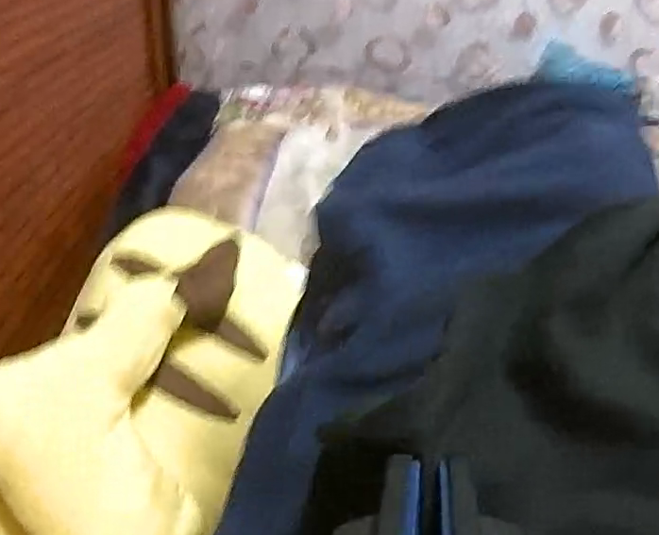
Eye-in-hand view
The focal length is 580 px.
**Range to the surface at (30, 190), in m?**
0.673m

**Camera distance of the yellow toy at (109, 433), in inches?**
12.9in

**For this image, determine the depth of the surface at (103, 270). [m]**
0.444m

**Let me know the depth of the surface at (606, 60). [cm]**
178.9cm

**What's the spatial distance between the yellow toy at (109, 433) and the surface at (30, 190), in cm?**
47.2cm

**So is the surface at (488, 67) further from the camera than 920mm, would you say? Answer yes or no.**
yes

